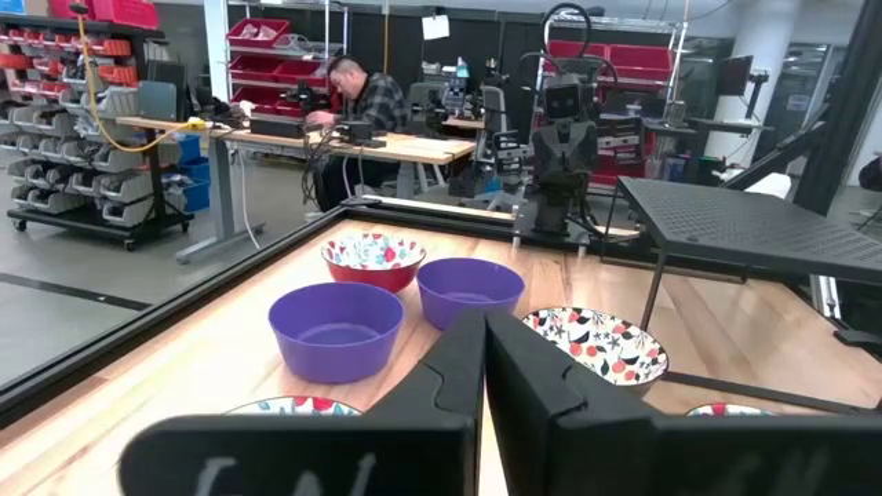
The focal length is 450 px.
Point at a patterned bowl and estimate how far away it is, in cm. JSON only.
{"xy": [608, 345], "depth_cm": 40.8}
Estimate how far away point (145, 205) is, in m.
2.700
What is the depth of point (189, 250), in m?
2.632
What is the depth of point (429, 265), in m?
0.522
